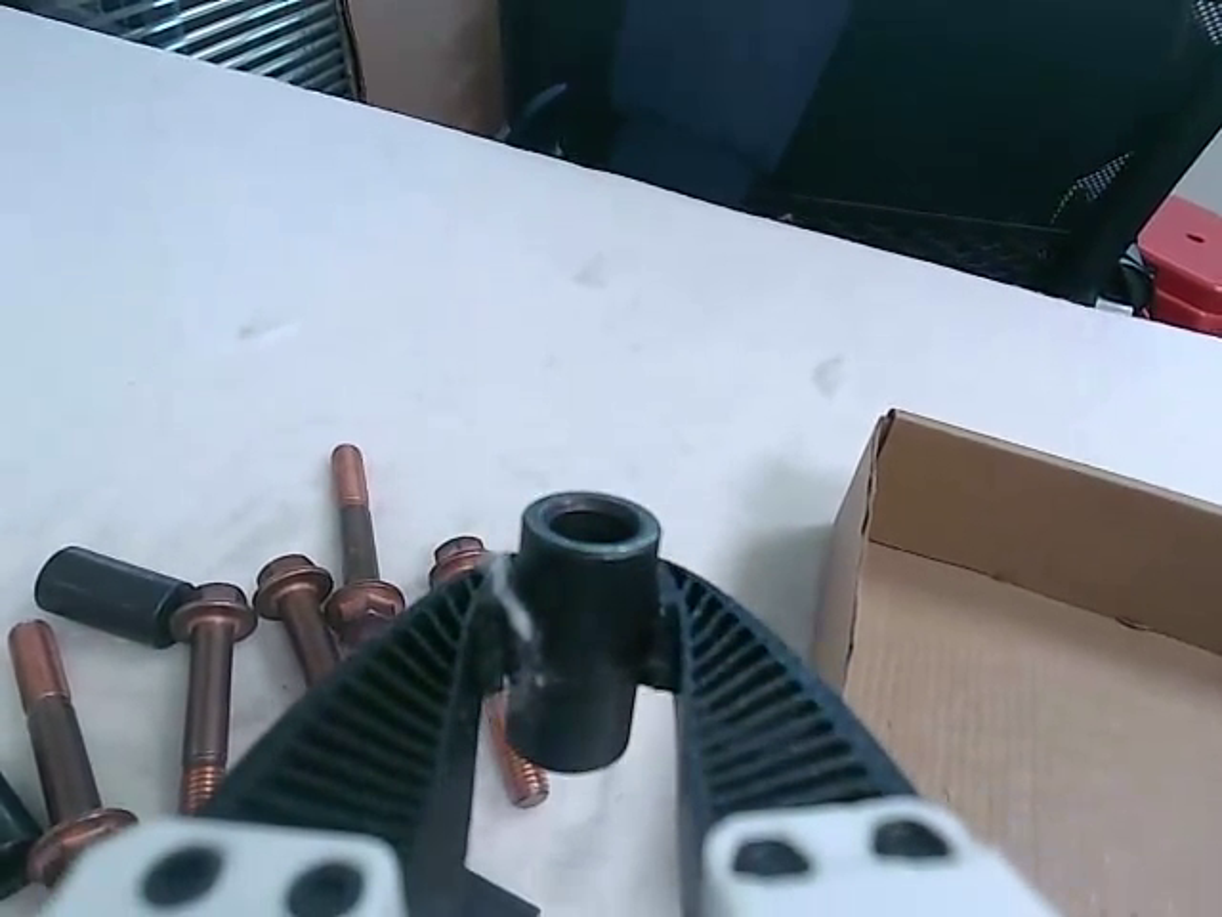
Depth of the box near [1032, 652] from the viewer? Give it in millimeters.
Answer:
Roughly 259 millimeters.
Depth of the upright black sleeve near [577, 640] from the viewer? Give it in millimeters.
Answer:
Roughly 115 millimeters.
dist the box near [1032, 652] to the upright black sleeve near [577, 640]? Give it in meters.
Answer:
Roughly 0.195 meters.
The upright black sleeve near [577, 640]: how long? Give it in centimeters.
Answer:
Roughly 4.1 centimeters.
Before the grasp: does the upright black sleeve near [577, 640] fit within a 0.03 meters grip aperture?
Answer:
Yes.
